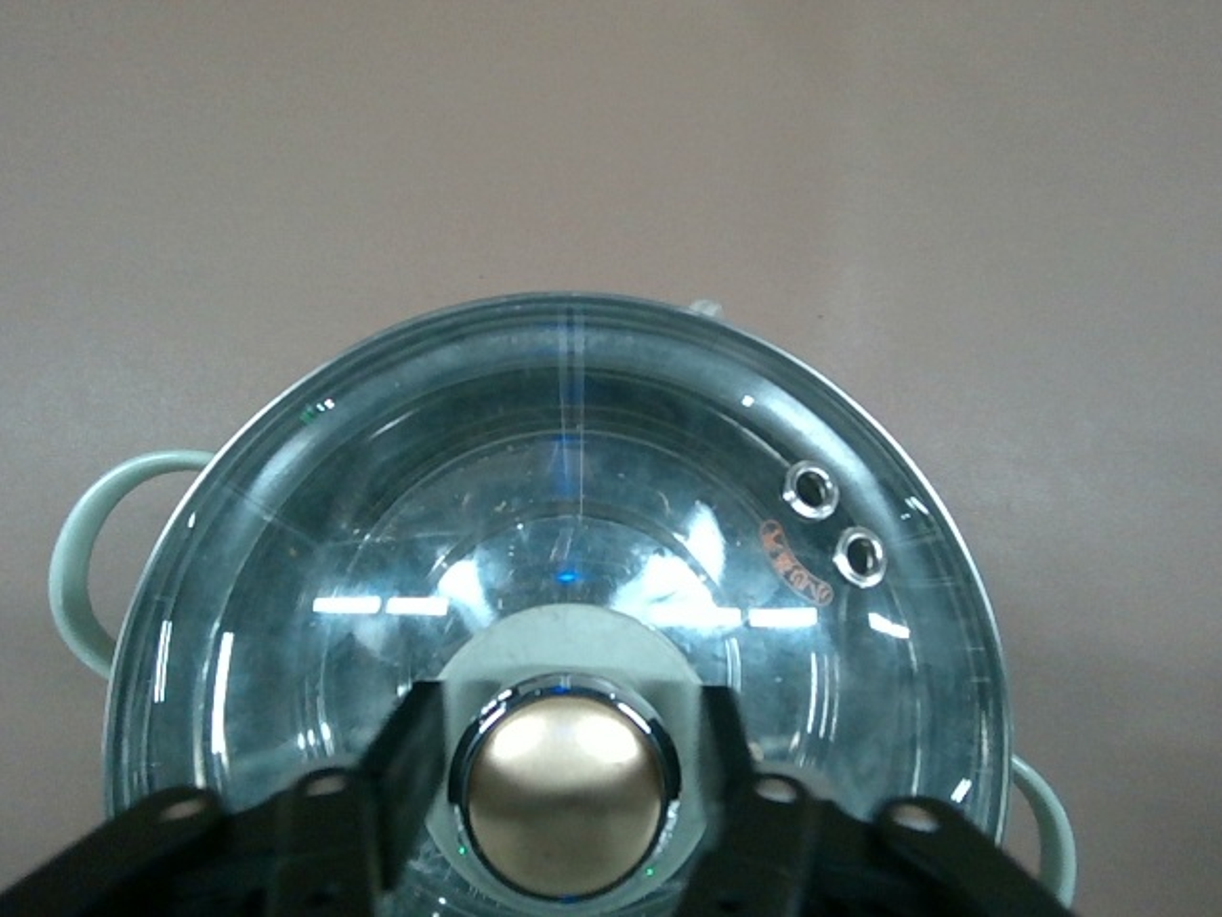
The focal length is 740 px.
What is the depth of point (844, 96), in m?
0.37
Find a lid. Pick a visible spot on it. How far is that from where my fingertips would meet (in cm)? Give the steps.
Where the fingertips would meet: pixel (570, 746), depth ~ 16.4 cm
Lid: pixel (617, 469), depth ~ 20.7 cm
Ahead = object depth - fingertip depth = 20.7 - 16.4 = 4.3 cm
Right of the fingertips ~ 1.1 cm
Down from the fingertips ~ -6.2 cm
Distance = sqrt(ahead**2 + right**2 + down**2) = sqrt(4.3**2 + 1.1**2 + (-6.2)**2) = 7.6 cm
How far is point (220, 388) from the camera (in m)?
0.34
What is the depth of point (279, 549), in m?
0.20
